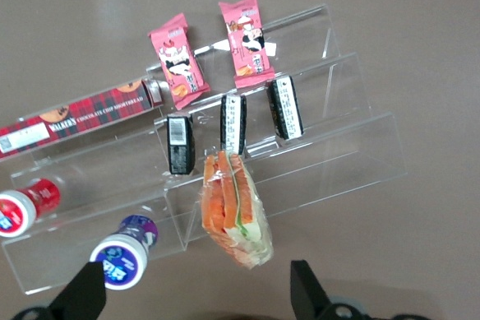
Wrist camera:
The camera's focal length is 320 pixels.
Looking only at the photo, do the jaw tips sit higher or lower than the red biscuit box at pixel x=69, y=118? lower
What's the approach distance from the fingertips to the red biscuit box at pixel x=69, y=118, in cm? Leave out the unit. 27.3
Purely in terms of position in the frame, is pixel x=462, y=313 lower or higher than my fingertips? lower
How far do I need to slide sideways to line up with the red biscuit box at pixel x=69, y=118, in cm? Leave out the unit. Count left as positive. 19.2
